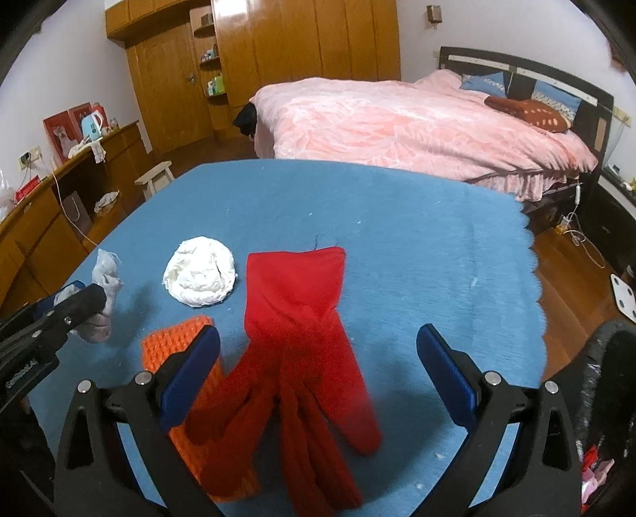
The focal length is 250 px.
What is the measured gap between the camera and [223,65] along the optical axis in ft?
6.249

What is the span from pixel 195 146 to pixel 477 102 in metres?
3.082

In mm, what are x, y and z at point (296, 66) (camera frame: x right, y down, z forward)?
(-258, -2260, 2165)

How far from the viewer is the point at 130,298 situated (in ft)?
0.643

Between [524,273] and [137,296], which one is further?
[137,296]

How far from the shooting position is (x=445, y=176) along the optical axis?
477 millimetres

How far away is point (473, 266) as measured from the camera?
184 millimetres

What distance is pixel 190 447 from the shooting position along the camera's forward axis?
90 millimetres

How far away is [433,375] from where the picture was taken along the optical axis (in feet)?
0.278

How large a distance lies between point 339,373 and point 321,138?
0.448 m

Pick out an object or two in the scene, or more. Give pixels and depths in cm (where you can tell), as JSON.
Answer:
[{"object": "black-lined bin", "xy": [608, 381]}, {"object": "orange textured mat", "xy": [179, 338], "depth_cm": 14.8}, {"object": "red glove", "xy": [301, 338], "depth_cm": 15.0}]

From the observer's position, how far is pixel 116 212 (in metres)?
1.101

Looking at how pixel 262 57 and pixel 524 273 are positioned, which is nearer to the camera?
pixel 524 273

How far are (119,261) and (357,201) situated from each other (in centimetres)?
31.5

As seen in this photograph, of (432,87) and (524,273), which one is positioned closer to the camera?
(524,273)

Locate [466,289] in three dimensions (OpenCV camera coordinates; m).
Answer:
(0.118, 0.023, 0.168)

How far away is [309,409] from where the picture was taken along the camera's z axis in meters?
0.115

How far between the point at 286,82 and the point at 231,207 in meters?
2.838
